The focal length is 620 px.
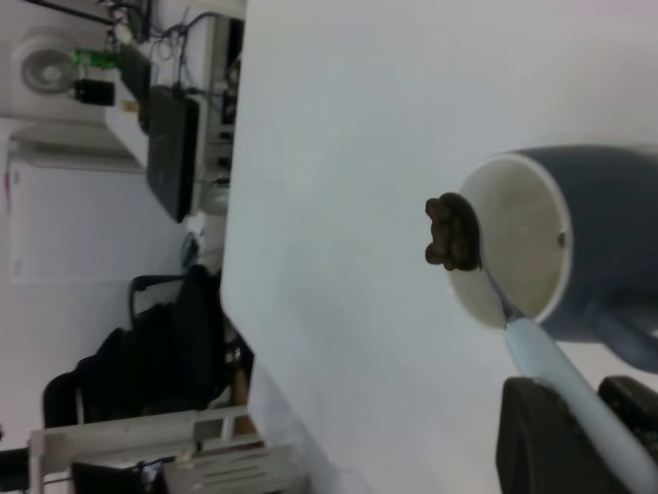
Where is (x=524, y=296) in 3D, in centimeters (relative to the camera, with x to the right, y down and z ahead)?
(8.6, 1.9, 27.0)

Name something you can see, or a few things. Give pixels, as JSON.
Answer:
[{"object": "loaded spoon", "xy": [451, 235]}]

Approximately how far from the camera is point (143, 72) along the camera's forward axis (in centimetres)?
180.9

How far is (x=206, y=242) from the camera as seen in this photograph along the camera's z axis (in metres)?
2.946

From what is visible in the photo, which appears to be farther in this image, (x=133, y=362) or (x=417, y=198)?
(x=133, y=362)

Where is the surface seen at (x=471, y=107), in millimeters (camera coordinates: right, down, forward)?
(98, -97, 418)

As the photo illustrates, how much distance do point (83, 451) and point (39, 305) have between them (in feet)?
5.911

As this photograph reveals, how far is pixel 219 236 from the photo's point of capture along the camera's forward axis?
296.2 cm

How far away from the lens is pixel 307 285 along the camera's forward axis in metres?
0.656

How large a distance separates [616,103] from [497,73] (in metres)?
0.095

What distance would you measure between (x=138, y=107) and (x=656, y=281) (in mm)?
1845

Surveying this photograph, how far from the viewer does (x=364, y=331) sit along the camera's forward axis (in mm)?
551

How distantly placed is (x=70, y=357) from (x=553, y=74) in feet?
11.220

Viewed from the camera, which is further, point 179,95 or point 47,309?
point 47,309

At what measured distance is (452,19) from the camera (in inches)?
17.16

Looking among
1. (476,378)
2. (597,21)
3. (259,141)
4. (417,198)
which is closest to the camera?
(597,21)

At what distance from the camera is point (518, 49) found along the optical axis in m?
0.380

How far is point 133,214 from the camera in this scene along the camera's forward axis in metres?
3.074
